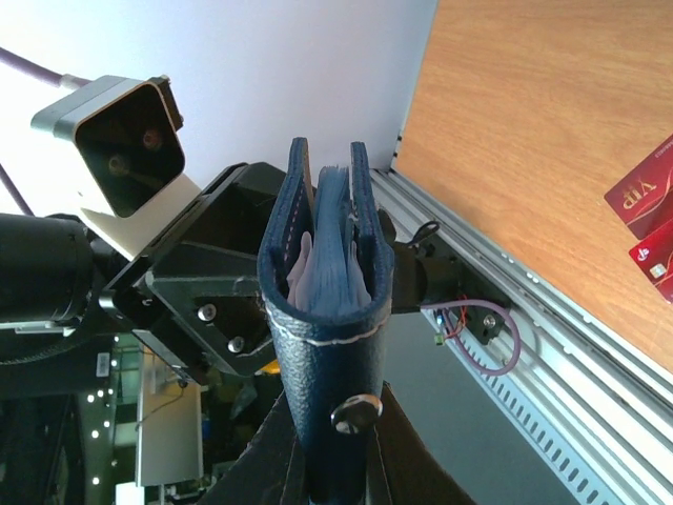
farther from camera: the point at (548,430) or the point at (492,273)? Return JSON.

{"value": "point at (492,273)"}

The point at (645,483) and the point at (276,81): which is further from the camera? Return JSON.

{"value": "point at (276,81)"}

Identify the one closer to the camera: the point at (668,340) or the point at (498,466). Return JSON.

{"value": "point at (668,340)"}

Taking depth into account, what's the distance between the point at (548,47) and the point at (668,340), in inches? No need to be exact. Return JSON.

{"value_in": 12}

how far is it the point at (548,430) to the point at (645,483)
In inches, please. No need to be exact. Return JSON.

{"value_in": 4}

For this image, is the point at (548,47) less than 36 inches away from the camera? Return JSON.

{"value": true}

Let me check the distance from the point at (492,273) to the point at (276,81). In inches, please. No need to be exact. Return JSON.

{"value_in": 17}

